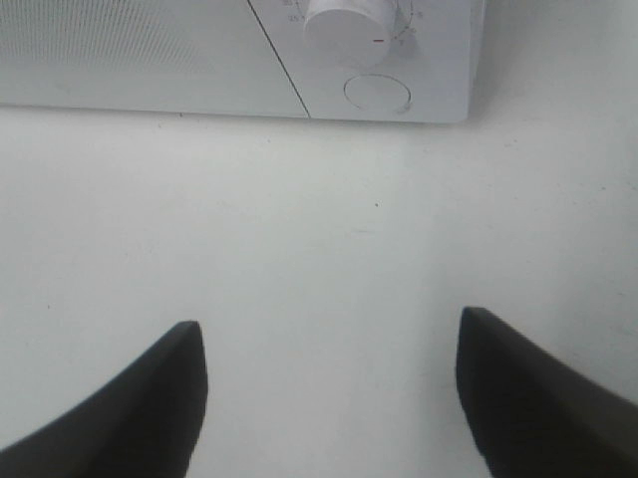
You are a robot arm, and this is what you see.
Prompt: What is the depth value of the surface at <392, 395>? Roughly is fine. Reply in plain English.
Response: Close to 253 mm.

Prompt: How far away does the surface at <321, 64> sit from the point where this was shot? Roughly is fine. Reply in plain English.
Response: Close to 240 mm.

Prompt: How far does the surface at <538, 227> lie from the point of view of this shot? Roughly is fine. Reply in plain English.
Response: Roughly 266 mm from the viewpoint.

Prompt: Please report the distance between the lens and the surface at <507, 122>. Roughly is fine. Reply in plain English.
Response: It's roughly 289 mm from the lens.

